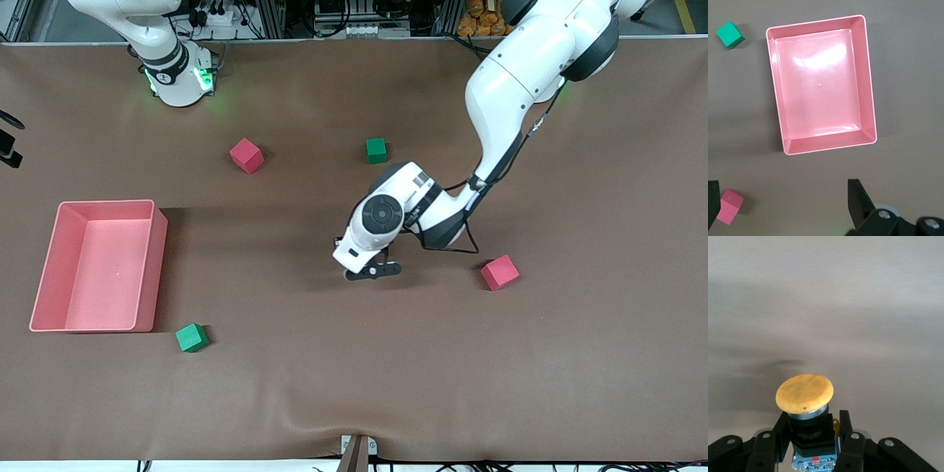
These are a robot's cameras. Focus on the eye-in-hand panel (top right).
> Tool tip moves 61 cm along its heading. Still short of the pink tray at pixel <780, 108> afterwards? Answer yes or no.
no
> teleop check: sideways distance from claw to the pink tray at pixel <780, 108>?
left by 3.2 cm
